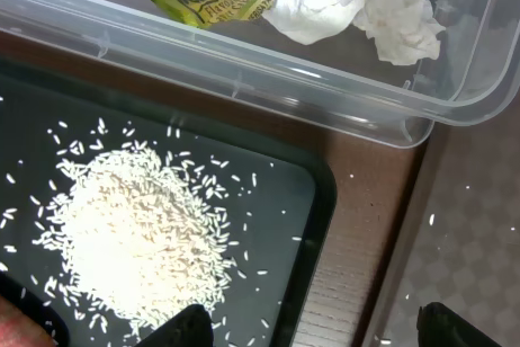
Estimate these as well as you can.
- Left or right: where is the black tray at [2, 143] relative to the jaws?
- Left, judging by the image.
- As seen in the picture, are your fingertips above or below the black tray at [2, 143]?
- In the picture, the fingertips are below the black tray at [2, 143].
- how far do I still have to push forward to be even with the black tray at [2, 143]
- Roughly 5.7 in ahead of the tips.
